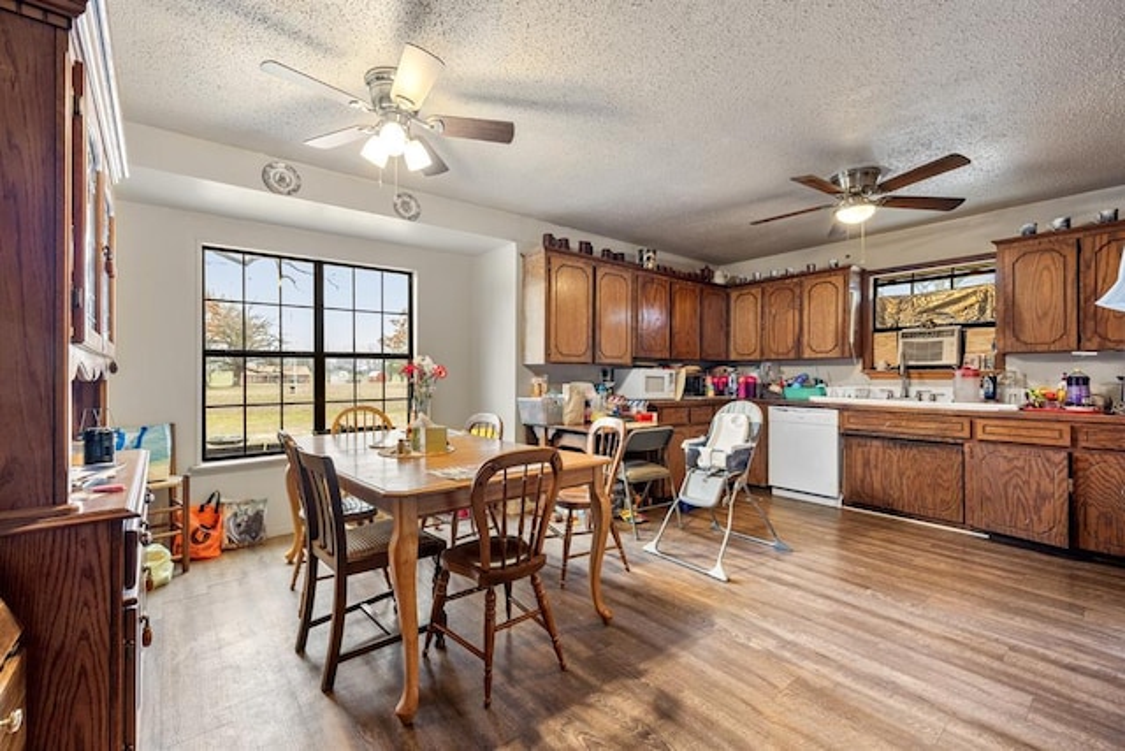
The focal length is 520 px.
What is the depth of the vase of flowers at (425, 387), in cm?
277.3
